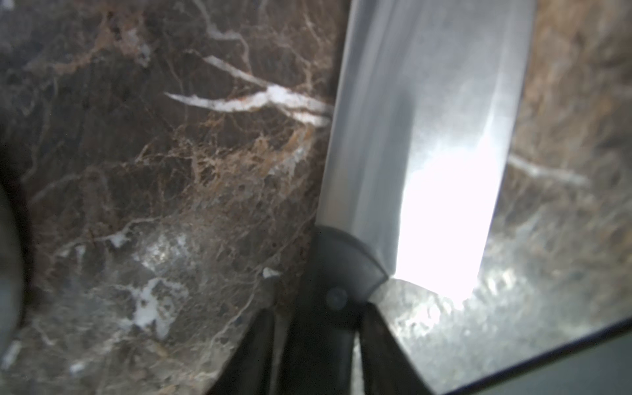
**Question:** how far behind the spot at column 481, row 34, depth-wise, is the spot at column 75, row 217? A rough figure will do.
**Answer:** 32 mm

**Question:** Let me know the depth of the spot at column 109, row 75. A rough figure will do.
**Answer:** 100 mm

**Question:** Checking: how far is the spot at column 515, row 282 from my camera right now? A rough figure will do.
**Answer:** 89 mm

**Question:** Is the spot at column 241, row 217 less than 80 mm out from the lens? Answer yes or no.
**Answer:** no

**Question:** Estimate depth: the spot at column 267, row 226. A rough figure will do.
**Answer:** 99 mm

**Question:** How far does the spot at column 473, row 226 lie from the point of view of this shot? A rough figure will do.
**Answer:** 84 mm

